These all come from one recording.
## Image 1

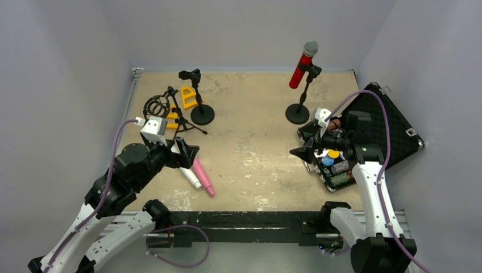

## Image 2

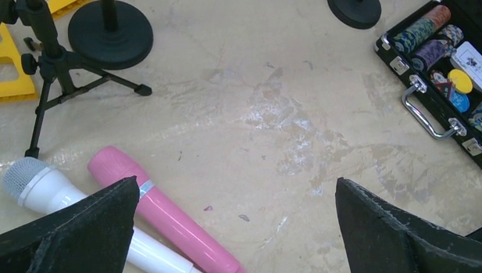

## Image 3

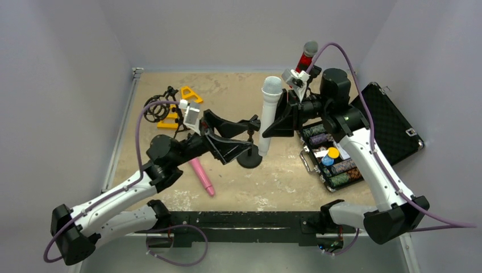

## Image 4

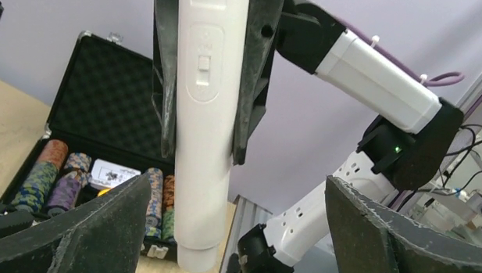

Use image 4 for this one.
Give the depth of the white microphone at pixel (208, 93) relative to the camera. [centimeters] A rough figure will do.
Looks like 16 cm.
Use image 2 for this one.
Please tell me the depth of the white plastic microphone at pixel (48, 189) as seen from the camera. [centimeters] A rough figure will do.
Approximately 34 cm.
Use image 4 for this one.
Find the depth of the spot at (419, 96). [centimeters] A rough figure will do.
Roughly 39 cm from the viewpoint.
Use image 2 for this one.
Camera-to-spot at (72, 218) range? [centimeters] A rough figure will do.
I'd say 10 cm.
